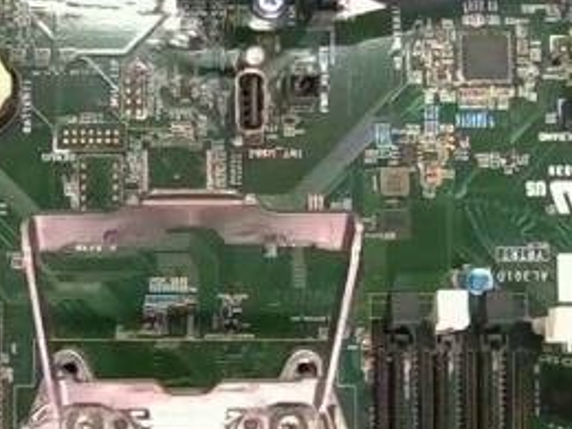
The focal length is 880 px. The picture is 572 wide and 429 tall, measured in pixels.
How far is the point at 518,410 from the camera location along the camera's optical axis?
20.7 centimetres

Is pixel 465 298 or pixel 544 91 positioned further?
pixel 544 91

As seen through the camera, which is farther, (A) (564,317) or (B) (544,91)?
(B) (544,91)

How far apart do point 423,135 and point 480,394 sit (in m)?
0.062

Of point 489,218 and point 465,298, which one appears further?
point 489,218

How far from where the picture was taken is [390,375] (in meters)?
0.208

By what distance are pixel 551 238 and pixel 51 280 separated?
0.388ft

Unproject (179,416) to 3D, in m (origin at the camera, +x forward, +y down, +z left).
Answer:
(0.196, 0.046, 0.024)

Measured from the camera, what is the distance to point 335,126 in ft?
0.698

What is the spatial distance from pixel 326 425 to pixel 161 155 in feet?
0.242

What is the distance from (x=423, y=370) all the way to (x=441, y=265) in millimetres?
25

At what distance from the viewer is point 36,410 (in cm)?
19.4

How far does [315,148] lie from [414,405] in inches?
2.53

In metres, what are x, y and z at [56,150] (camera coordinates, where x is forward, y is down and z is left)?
(0.203, -0.015, 0.055)

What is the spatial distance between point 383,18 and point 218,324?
8.3 cm

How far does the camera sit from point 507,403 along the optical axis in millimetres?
208

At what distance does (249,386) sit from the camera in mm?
197

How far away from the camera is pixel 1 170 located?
0.658 feet

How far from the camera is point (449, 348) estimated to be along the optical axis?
0.679ft

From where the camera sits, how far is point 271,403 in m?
0.199

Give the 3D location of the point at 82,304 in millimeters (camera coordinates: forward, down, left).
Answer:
(201, 21, 48)
